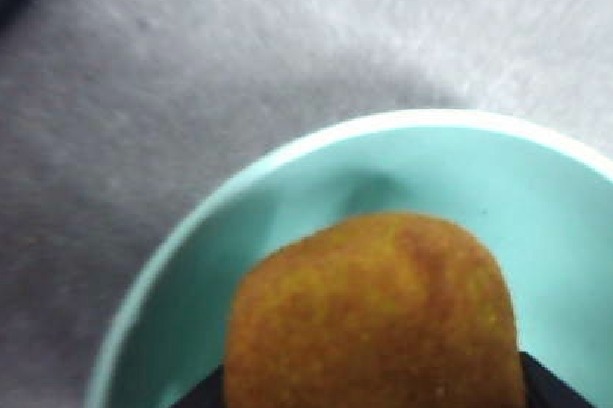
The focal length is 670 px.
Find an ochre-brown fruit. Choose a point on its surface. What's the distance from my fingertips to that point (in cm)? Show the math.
Where the fingertips would meet: at (387, 375), depth ≈ 12.3 cm
Ochre-brown fruit: at (373, 374), depth ≈ 9.1 cm
Forward = object depth - fingertip depth = 9.1 - 12.3 = -3.2 cm
Right of the fingertips ≈ -0.2 cm
Down from the fingertips ≈ -0.8 cm
Straight-line distance = √(forward² + right² + down²) = √((-3.2)² + (-0.2)² + (-0.8)²) = 3.3 cm
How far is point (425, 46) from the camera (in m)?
0.18
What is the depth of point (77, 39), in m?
0.17
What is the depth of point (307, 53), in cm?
18.0
